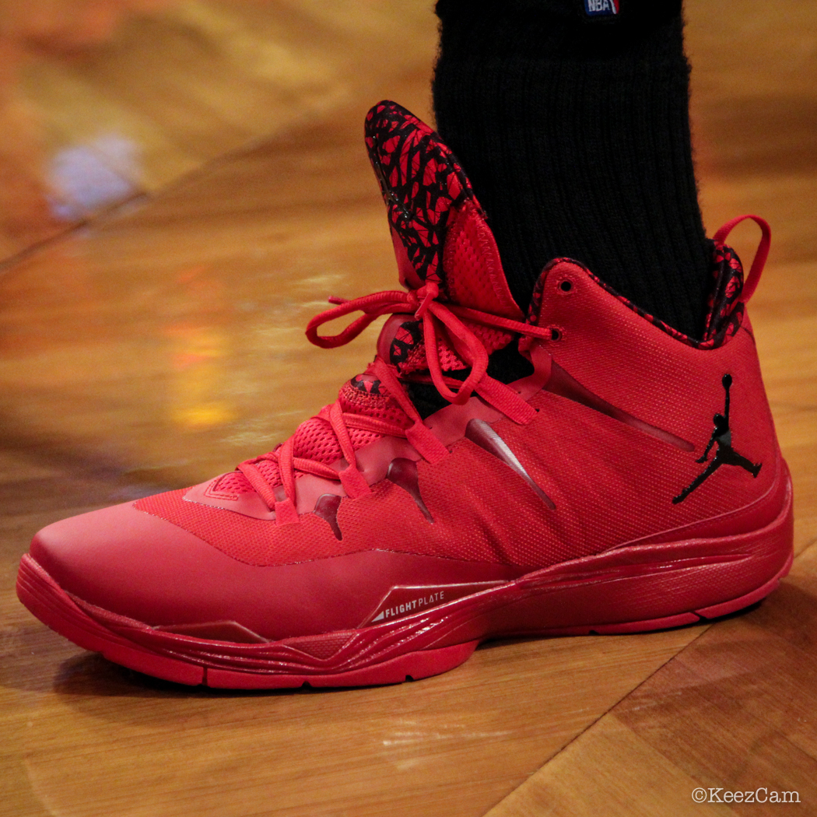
From where the picture was taken, the shoe tongue is about 22.3 inches away.
In camera coordinates, point (541, 434) has a depth of 22.8 inches.
Along the camera's viewing axis, the red basketball sneaker is 23.0 inches out.
The estimated depth of the shoe outsole from the camera is 23.2 inches.
The black jumpman logo sits 23.1 inches from the camera.
Seen from the camera, point (753, 686) lies at a depth of 22.6 inches.
In this image, the depth of point (148, 528) is roughly 23.1 inches.
